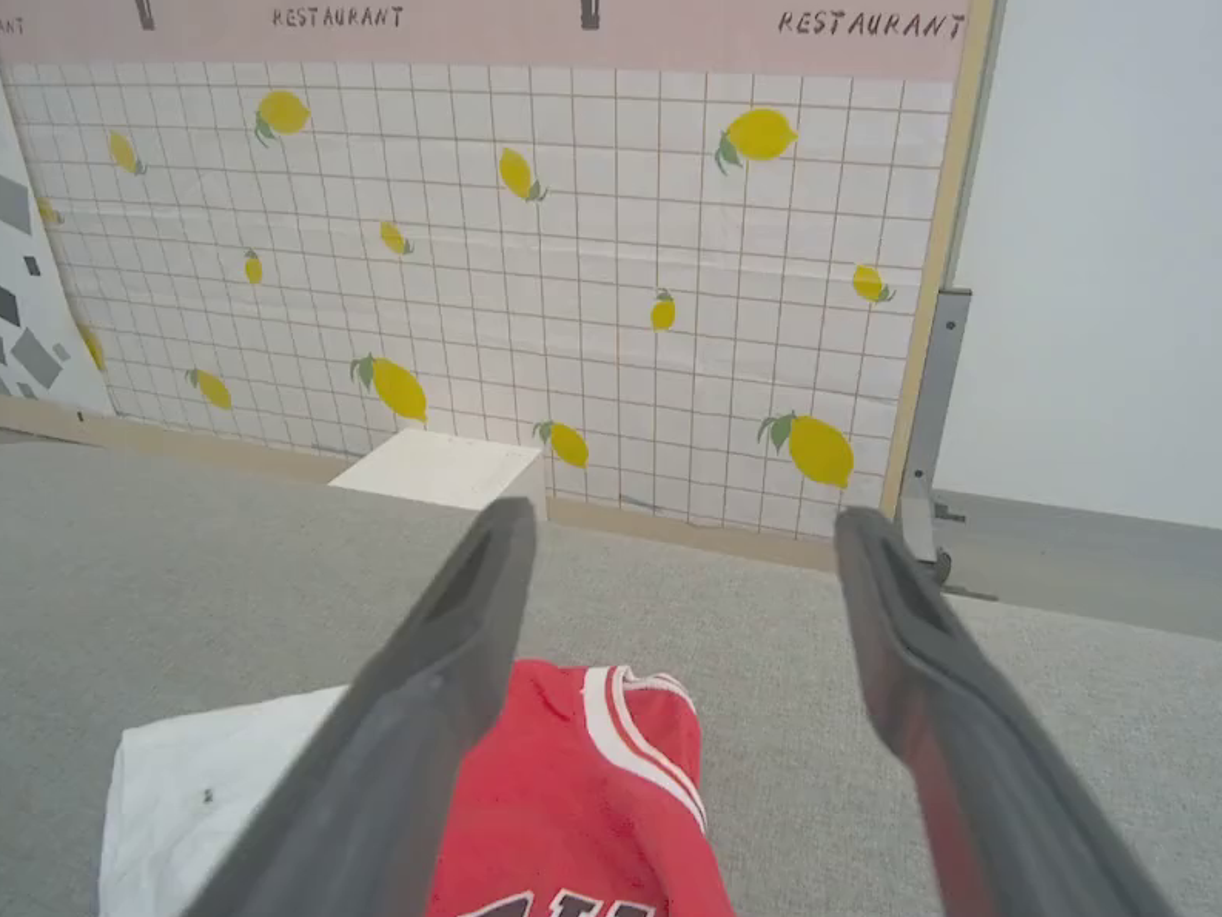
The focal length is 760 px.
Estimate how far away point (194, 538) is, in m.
0.460
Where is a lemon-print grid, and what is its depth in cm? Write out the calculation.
Pixel: (503, 312)
Opposite edges: (463, 434), (477, 69)
Apparent size = √((477 − 463)² + (434 − 69)²) = 365 px
True size ≈ 46.8 cm
Distance from the camera = focal length × true size ÷ apparent size = 760 × 46.8 ÷ 365 = 97.4 cm
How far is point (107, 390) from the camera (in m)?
1.249
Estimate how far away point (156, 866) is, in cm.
26.9
